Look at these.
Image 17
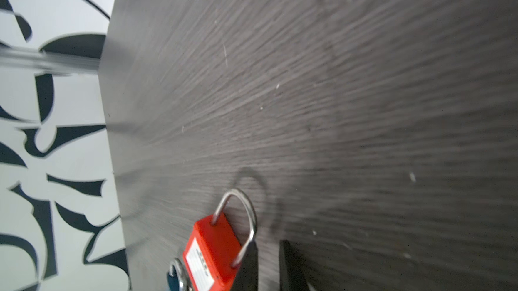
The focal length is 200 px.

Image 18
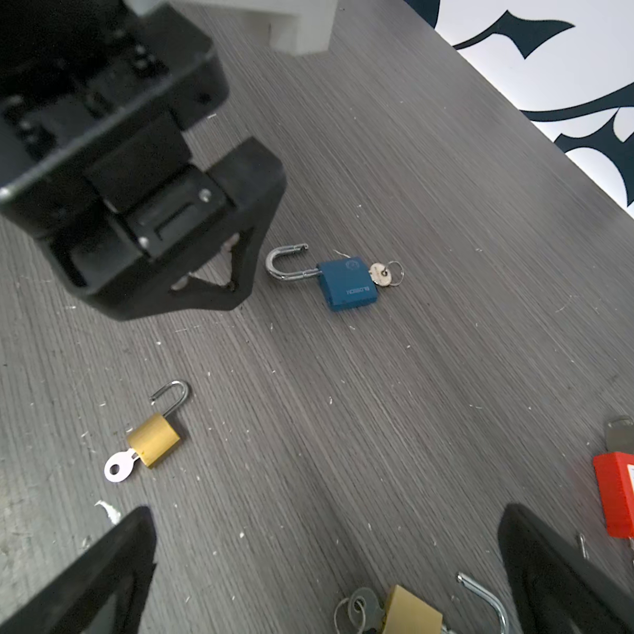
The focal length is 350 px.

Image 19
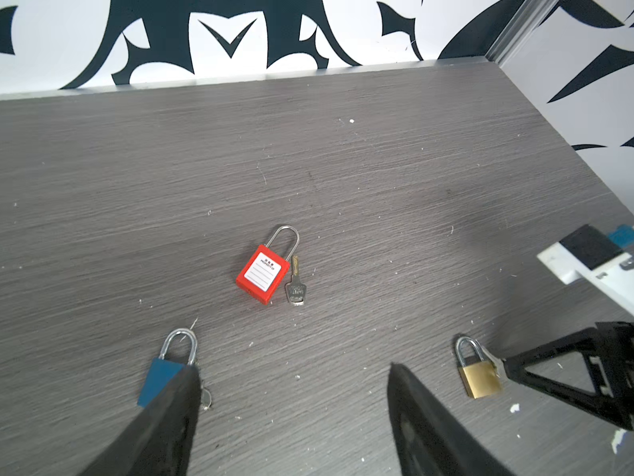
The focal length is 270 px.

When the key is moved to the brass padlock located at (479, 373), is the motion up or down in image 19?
down
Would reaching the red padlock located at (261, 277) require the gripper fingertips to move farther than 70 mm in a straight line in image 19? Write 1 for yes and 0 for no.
1
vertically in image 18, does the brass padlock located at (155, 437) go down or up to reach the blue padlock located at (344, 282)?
up
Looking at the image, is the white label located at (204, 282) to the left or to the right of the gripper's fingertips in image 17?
left
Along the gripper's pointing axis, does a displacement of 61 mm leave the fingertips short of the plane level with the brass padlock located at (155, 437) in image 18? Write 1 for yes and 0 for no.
1
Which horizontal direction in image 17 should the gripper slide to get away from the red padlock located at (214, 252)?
right
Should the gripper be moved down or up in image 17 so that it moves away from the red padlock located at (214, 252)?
up
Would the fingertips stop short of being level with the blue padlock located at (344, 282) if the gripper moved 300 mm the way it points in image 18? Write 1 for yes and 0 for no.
0
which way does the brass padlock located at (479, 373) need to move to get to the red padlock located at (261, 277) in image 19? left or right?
left
